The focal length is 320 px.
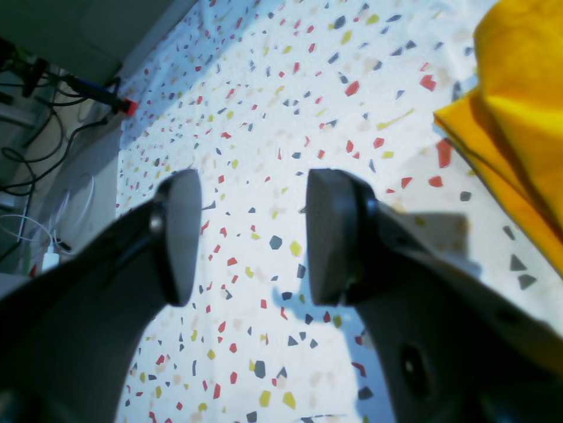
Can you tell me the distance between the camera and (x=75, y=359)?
0.059 metres

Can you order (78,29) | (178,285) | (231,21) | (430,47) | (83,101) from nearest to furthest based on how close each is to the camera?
(178,285), (430,47), (231,21), (78,29), (83,101)

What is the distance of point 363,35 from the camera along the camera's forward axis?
0.294m

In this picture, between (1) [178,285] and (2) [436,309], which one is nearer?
(2) [436,309]

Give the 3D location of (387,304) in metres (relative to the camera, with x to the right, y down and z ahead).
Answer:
(0.027, 0.024, 0.083)

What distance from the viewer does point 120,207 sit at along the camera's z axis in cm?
51.7

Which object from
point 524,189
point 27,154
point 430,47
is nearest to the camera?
point 524,189

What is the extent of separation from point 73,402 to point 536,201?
9.04 inches

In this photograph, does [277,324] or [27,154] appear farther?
[27,154]

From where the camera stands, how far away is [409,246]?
0.267 ft

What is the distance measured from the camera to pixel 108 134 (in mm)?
631

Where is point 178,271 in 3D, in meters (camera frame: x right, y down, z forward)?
(-0.031, 0.018, 0.093)

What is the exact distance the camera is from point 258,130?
0.353 metres

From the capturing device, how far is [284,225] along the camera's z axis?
299mm

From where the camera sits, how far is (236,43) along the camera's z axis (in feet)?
1.367

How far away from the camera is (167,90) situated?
51.4cm

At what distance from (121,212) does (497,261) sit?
0.503 meters

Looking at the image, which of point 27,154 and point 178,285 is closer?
point 178,285

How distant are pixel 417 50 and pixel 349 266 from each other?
237 mm

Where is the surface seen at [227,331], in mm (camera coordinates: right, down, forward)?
(-54, 118, 311)

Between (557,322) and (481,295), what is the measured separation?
0.154 m

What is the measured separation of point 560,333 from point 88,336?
213 mm

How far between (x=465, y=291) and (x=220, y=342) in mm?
290
